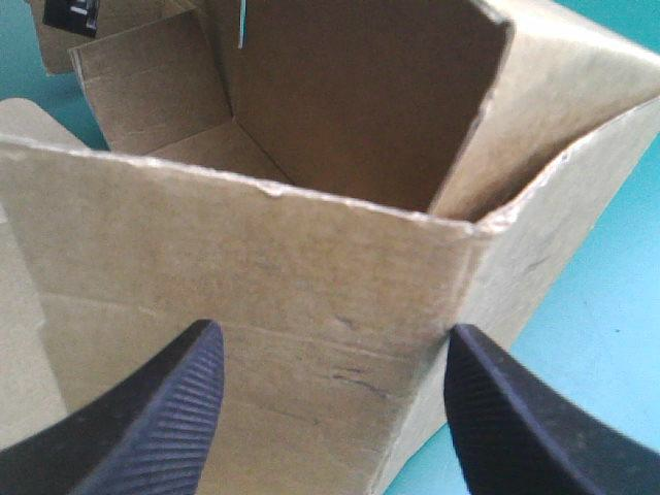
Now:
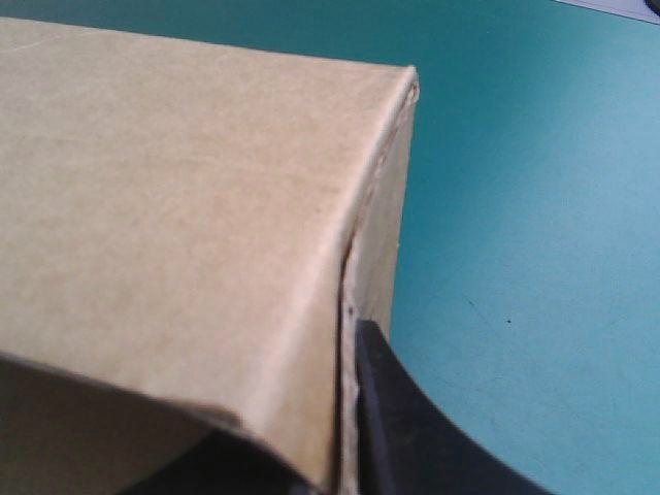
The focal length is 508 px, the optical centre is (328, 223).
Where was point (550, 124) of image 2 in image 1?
out of view
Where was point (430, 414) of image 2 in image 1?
on the gripper
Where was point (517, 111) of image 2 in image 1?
out of view
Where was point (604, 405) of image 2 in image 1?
out of view
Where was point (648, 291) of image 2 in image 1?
out of view
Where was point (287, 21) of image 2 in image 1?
out of view
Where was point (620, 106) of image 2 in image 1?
out of view
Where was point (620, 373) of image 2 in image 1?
out of view
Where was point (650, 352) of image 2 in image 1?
out of view
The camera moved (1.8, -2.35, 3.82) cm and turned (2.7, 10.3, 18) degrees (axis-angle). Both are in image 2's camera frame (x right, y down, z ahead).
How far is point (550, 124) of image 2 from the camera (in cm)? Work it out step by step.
In image 1: out of view, so can't triangulate
Depth by eye ≈ 38.6 cm
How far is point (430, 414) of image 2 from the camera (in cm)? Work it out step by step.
In image 1: it moves with the camera, so can't triangulate
Depth by eye ≈ 8.1 cm
